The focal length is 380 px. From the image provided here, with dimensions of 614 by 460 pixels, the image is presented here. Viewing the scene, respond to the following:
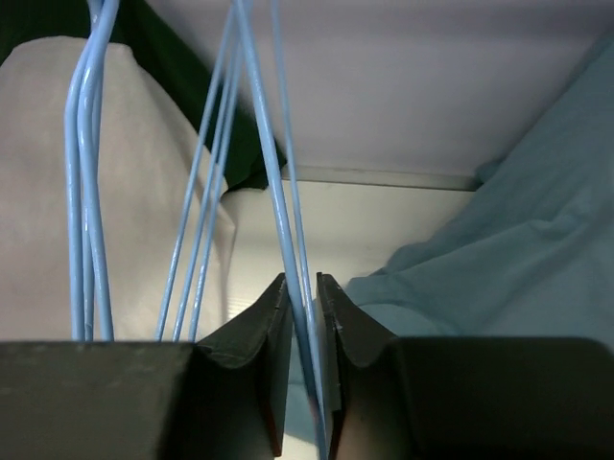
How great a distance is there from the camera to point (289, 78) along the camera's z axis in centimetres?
40.6

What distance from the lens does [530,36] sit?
0.333m

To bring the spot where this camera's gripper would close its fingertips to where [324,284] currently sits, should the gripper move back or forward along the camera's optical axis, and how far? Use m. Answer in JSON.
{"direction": "back", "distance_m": 0.021}

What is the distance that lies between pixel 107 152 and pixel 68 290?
13.5cm

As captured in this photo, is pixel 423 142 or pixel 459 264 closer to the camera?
pixel 459 264

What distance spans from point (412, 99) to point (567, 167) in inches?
7.48

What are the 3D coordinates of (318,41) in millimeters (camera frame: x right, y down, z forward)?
(15, -180, 362)

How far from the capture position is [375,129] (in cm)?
46.1

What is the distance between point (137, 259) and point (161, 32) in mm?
227

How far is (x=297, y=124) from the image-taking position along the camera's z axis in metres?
0.467

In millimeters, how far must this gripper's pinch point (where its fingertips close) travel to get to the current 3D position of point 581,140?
244

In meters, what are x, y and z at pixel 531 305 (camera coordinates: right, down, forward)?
(0.138, 0.046, 0.226)

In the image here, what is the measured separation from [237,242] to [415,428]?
45.9 centimetres

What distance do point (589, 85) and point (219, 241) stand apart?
388 mm

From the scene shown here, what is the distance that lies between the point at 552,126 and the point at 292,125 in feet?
0.904

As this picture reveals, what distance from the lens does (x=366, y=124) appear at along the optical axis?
454 mm

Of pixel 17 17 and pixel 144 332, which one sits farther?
pixel 144 332

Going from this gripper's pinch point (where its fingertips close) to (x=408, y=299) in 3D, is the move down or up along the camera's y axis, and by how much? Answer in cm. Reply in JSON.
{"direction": "down", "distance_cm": 5.5}

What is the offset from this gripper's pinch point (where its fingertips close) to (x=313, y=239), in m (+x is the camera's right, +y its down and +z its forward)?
(0.012, -0.007, 0.331)

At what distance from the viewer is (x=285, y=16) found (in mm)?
342

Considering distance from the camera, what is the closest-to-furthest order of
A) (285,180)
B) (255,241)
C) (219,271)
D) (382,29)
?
1. (382,29)
2. (219,271)
3. (255,241)
4. (285,180)

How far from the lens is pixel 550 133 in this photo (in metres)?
0.324

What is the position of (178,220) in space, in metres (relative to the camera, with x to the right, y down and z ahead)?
(-0.143, -0.009, 0.434)

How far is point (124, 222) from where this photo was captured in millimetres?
383

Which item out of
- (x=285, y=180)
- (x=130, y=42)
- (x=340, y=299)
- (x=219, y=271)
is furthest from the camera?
(x=285, y=180)

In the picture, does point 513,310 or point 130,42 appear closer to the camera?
point 513,310

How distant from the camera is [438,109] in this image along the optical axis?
42.2cm
